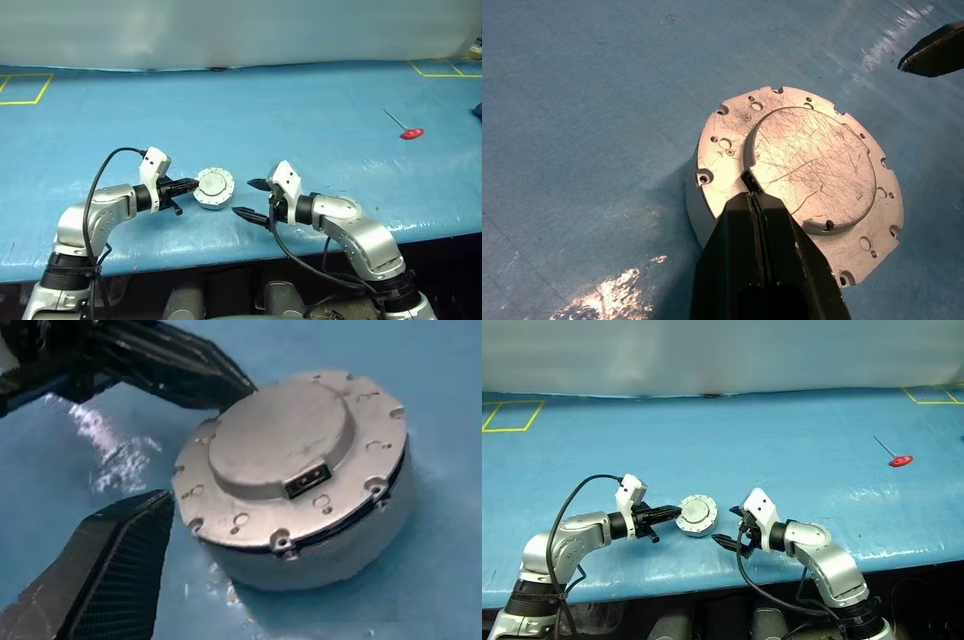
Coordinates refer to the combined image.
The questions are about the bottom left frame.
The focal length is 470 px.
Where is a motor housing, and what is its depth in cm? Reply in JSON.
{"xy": [302, 523], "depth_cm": 14.8}
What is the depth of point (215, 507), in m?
0.163
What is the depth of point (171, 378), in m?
0.188
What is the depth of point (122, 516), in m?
0.081
